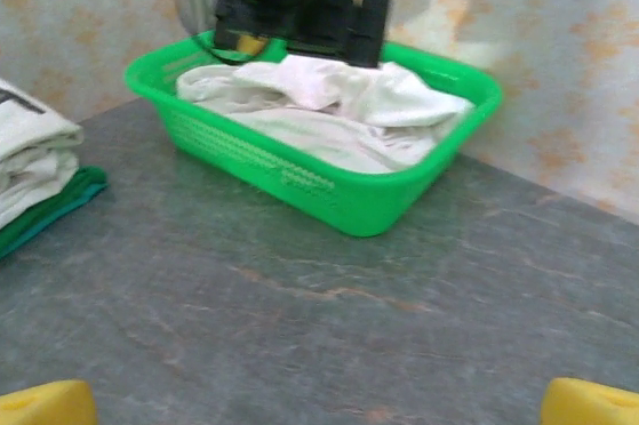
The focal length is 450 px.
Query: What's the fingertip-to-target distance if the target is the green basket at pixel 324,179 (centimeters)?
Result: roughly 31.1 cm
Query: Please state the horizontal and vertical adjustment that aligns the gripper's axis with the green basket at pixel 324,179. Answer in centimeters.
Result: 0.6 cm to the right; 5.8 cm down
